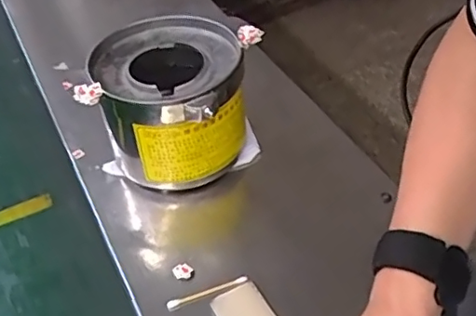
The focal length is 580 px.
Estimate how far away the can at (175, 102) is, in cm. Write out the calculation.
Opposite edges: (167, 15), (167, 190)
True size ≈ 17.4 cm
Size in pixels = 190 − 15 = 175 px
Distance = focal length × true size / size in pixels = 580 × 17.4 / 175 = 57.7 cm
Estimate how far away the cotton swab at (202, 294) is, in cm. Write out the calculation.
Opposite edges: (166, 307), (246, 276)
True size ≈ 7.1 cm
Size in pixels = √((246 − 166)² + (307 − 276)²) = 86 px
Distance = focal length × true size / size in pixels = 580 × 7.1 / 86 = 47.9 cm
